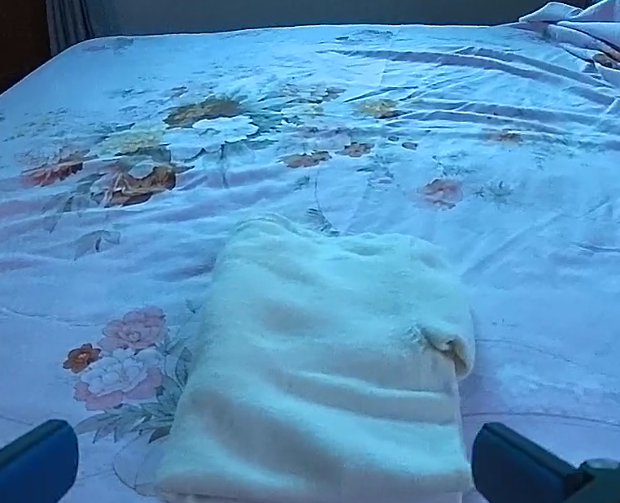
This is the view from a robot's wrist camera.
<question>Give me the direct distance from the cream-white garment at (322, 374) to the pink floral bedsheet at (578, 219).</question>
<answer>From the cream-white garment at (322, 374) to the pink floral bedsheet at (578, 219) it is 35.8 centimeters.</answer>
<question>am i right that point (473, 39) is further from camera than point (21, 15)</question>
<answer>no</answer>
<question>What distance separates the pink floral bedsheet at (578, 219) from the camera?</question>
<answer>In camera coordinates, the pink floral bedsheet at (578, 219) has a depth of 59.5 centimeters.</answer>
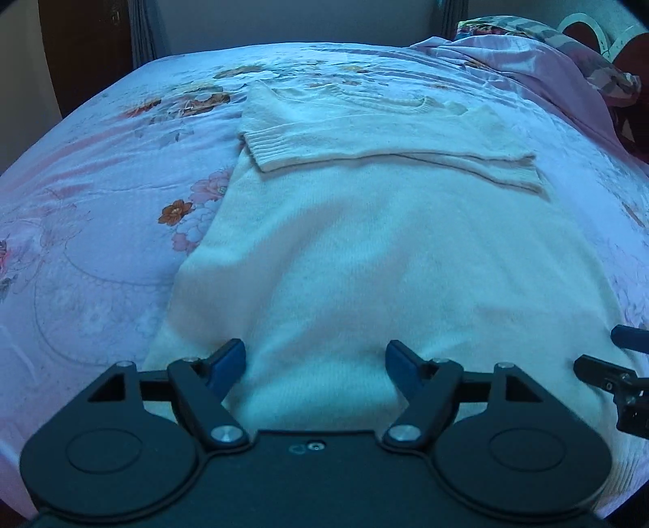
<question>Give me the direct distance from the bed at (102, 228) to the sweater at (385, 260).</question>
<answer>From the bed at (102, 228) to the sweater at (385, 260) it is 25.2 centimeters.</answer>
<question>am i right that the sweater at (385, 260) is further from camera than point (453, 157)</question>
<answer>no</answer>
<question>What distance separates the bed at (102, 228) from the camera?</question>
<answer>In camera coordinates, the bed at (102, 228) has a depth of 22.9 centimeters.</answer>
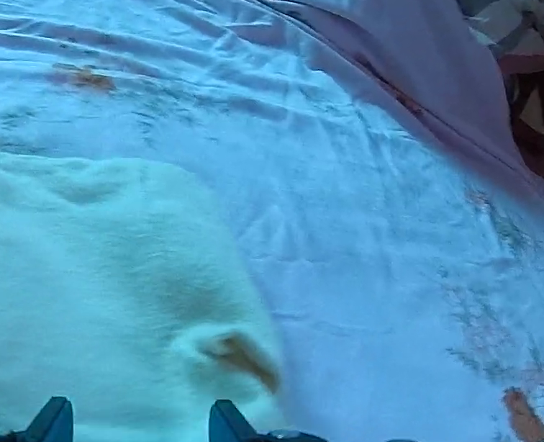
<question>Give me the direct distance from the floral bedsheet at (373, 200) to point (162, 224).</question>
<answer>From the floral bedsheet at (373, 200) to point (162, 224) it is 25.2 centimeters.</answer>
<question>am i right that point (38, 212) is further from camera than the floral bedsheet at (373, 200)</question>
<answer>no</answer>
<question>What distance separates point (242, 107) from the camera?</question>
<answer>In camera coordinates, point (242, 107) has a depth of 52.8 centimeters.</answer>
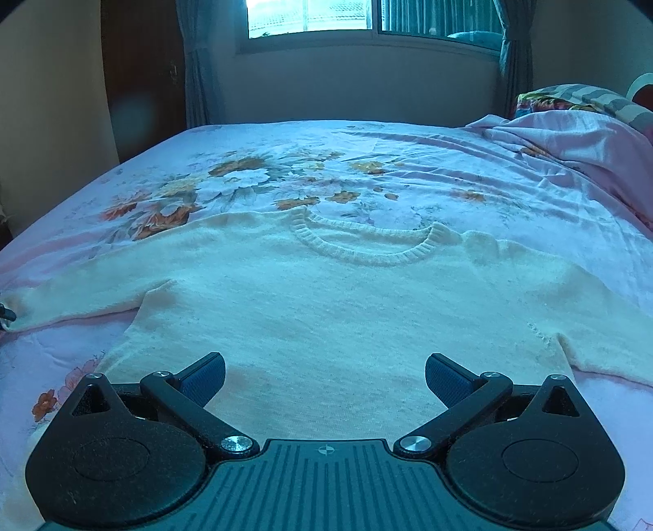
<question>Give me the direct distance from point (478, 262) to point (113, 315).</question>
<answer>From point (478, 262) to point (113, 315) it is 38.3 centimeters.</answer>
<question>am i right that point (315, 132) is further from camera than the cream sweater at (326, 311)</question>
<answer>yes</answer>
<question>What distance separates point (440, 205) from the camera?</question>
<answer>In camera coordinates, point (440, 205) has a depth of 40.2 centimeters.</answer>
